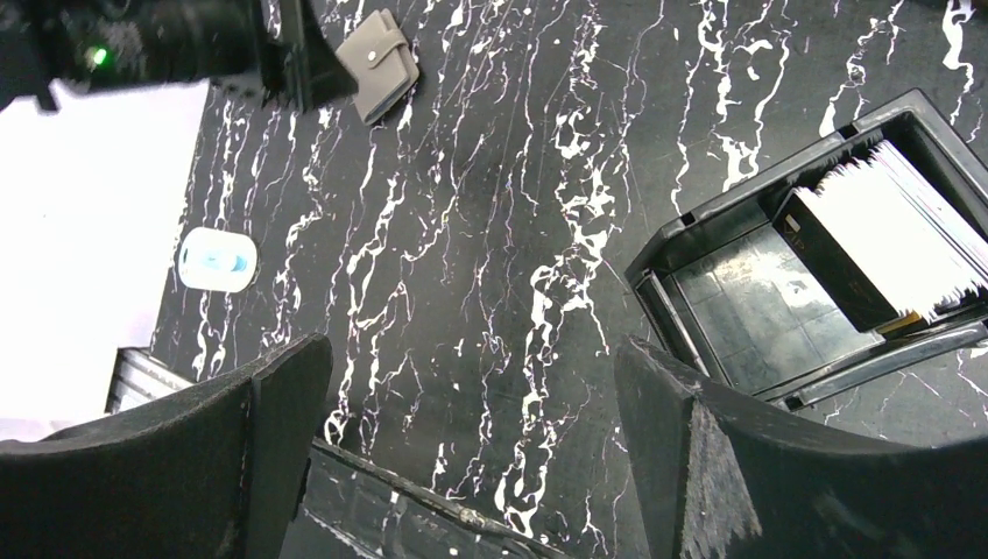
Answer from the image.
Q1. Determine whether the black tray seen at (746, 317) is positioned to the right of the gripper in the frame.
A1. yes

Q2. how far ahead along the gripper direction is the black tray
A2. 4.6 inches

